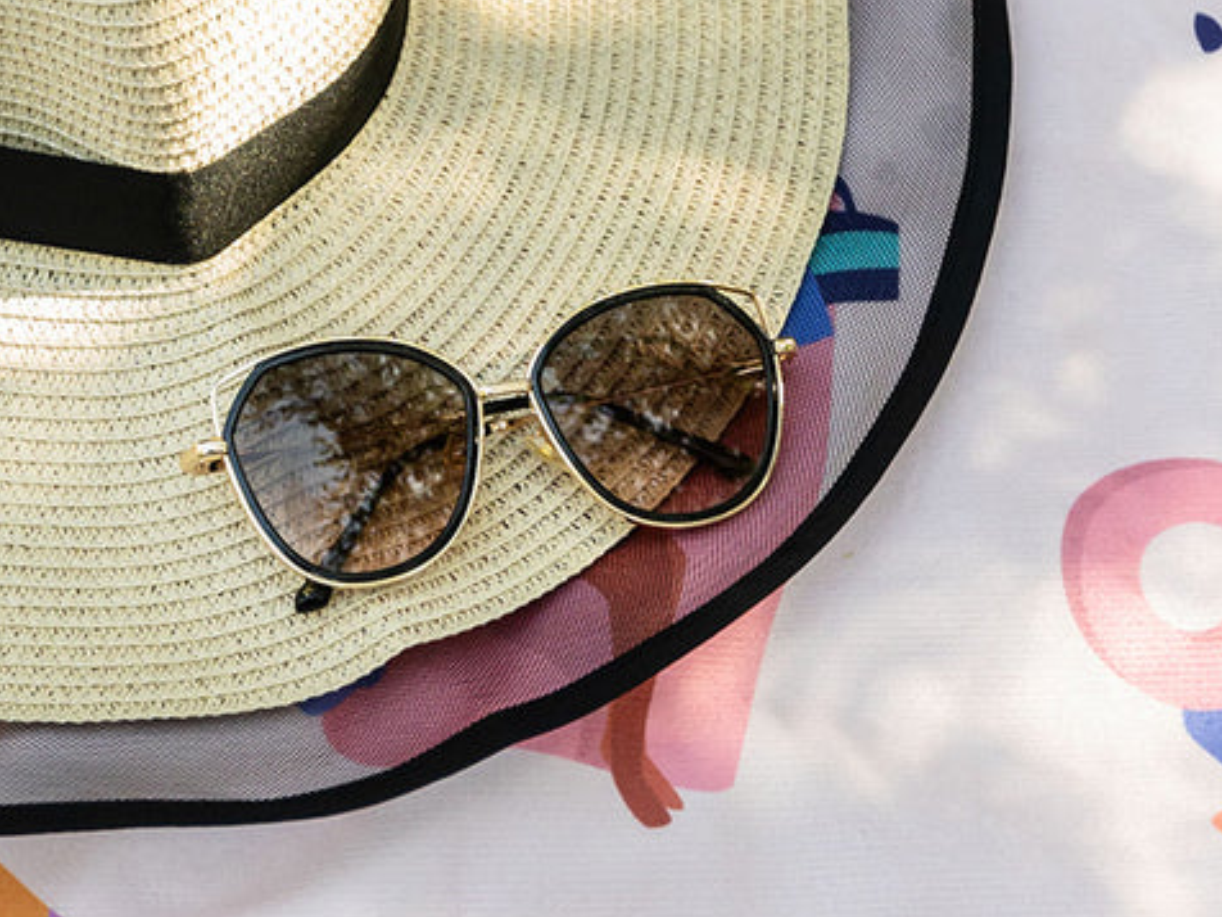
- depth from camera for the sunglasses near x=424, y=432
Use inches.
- I'd say 37 in.
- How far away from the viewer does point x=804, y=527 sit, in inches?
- I'd estimate 38 in.
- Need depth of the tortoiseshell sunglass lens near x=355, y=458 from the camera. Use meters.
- Its depth is about 0.92 m.
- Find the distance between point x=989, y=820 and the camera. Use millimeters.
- 973 mm.
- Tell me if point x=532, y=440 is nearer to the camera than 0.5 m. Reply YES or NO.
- NO
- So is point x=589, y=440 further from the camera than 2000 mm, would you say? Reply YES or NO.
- NO
